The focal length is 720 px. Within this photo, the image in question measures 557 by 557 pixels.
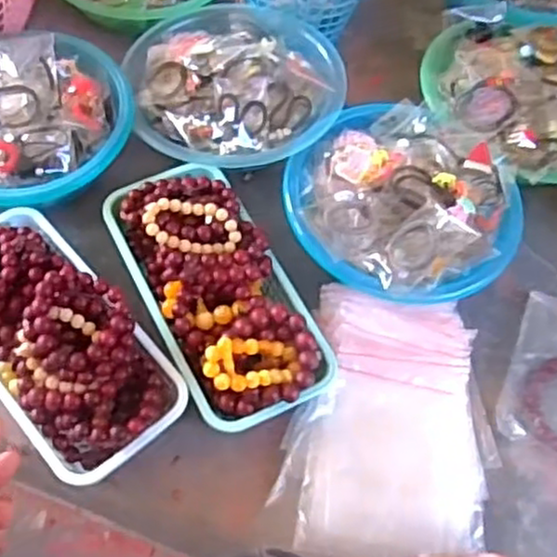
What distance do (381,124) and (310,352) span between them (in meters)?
0.267

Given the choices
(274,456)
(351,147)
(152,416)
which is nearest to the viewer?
(152,416)

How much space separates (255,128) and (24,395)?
0.350 metres

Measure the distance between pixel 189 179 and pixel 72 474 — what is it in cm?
29.1

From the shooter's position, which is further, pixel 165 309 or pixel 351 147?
pixel 351 147

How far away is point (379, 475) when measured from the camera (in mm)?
643

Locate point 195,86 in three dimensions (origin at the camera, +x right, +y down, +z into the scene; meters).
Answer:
(-0.089, -0.206, 0.751)

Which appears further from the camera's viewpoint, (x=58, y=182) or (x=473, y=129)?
(x=473, y=129)

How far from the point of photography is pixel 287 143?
2.442ft

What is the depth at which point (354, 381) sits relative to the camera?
26.51 inches

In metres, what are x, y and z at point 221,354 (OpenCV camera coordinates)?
(-0.048, 0.062, 0.597)

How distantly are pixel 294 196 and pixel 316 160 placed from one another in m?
0.047

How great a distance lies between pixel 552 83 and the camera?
790mm

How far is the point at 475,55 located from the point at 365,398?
405 millimetres

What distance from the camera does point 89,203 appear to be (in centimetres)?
71.8

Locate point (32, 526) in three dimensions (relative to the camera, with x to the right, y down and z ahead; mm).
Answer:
(-262, 262, 757)

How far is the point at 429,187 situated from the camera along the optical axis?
705 millimetres

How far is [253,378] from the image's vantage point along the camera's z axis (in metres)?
0.597

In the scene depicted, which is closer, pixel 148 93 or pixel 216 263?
pixel 216 263

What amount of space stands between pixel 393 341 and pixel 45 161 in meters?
0.372

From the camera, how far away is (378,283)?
657mm

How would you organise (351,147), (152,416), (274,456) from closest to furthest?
(152,416), (274,456), (351,147)

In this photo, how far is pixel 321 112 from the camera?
0.763 m
